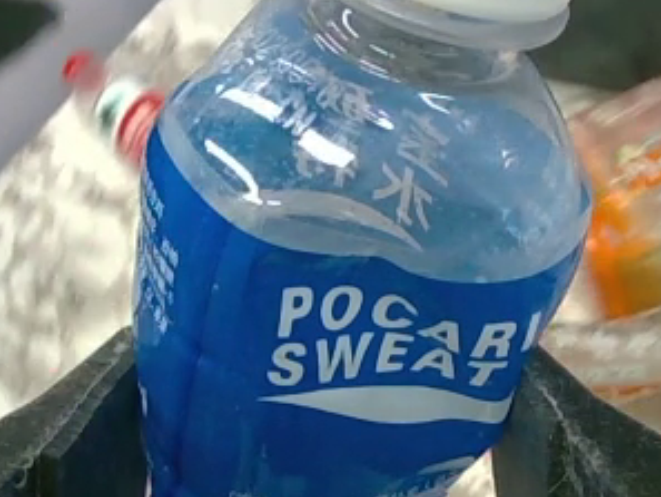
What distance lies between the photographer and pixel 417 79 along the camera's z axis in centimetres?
9.3

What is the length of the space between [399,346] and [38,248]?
2.129 ft

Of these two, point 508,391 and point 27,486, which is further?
point 508,391

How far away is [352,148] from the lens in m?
0.090

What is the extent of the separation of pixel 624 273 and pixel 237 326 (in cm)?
33.8

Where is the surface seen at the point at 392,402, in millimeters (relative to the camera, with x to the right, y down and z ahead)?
(7, 18, 102)

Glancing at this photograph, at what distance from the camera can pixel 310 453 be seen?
10.6 cm

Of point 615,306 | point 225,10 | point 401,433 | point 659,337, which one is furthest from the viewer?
point 225,10

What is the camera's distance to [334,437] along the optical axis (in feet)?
0.343

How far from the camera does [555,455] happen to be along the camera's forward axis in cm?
9.2

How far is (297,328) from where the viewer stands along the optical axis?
3.73 inches

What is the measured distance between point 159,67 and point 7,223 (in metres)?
0.183

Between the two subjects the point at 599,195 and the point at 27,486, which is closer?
the point at 27,486

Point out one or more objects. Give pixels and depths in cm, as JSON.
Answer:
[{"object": "label", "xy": [357, 359], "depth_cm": 9.8}]

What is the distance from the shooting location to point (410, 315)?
0.095 metres

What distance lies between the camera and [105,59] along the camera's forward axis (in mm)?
848

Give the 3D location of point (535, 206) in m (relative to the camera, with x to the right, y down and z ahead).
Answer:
(0.023, -0.005, 0.097)

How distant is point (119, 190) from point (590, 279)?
1.336ft
